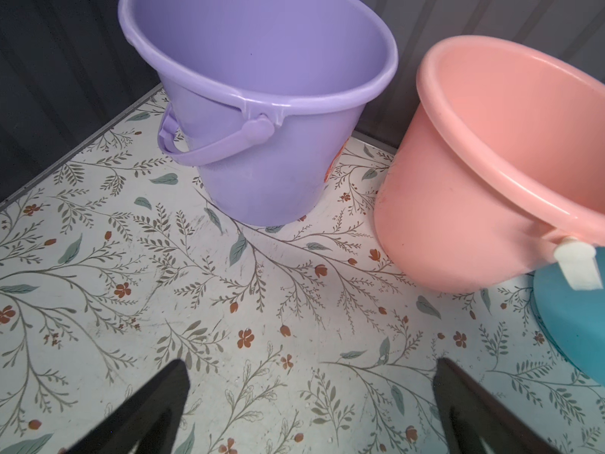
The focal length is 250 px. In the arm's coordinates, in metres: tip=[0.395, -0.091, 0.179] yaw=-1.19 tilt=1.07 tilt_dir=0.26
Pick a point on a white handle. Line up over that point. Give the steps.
White handle: pixel (575, 254)
Where the gripper would land: (271, 393)
Error right in the image ~ 0.154 m
Error up in the image ~ 0.057 m
Image right, in the arm's axes = (cos(yaw), sin(yaw)) = (cos(-1.19), sin(-1.19)) = (0.372, -0.928)
Image up, in the arm's axes = (-sin(yaw), cos(yaw)) = (0.928, 0.372)
Move = error right * image right + error up * image up = 0.154 * (0.372, -0.928) + 0.057 * (0.928, 0.372) = (0.110, -0.122) m
New position = tip + move = (0.395, -0.091) + (0.110, -0.122) = (0.505, -0.213) m
Distance to move = sqrt(0.110**2 + (-0.122)**2) = 0.164 m
Lined up before moving (within 0.02 m)? 0.164 >= 0.02, so no
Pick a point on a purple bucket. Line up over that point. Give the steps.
Purple bucket: pixel (272, 71)
Where the gripper would land: (271, 393)
Error right in the image ~ -0.031 m
Error up in the image ~ 0.304 m
Image right, in the arm's axes = (cos(yaw), sin(yaw)) = (cos(-1.19), sin(-1.19)) = (0.372, -0.928)
Image up, in the arm's axes = (-sin(yaw), cos(yaw)) = (0.928, 0.372)
Move = error right * image right + error up * image up = -0.031 * (0.372, -0.928) + 0.304 * (0.928, 0.372) = (0.271, 0.142) m
New position = tip + move = (0.395, -0.091) + (0.271, 0.142) = (0.666, 0.051) m
Distance to move = sqrt(0.271**2 + 0.142**2) = 0.306 m
Lined up before moving (within 0.02 m)? 0.306 >= 0.02, so no
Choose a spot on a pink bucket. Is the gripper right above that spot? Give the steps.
Pink bucket: pixel (532, 163)
Where the gripper would land: (271, 393)
Error right in the image ~ 0.260 m
Error up in the image ~ 0.198 m
Image right, in the arm's axes = (cos(yaw), sin(yaw)) = (cos(-1.19), sin(-1.19)) = (0.372, -0.928)
Image up, in the arm's axes = (-sin(yaw), cos(yaw)) = (0.928, 0.372)
Move = error right * image right + error up * image up = 0.260 * (0.372, -0.928) + 0.198 * (0.928, 0.372) = (0.280, -0.168) m
New position = tip + move = (0.395, -0.091) + (0.280, -0.168) = (0.675, -0.259) m
Distance to move = sqrt(0.280**2 + (-0.168)**2) = 0.327 m
Lined up (within 0.02 m)? 0.327 >= 0.02, so no
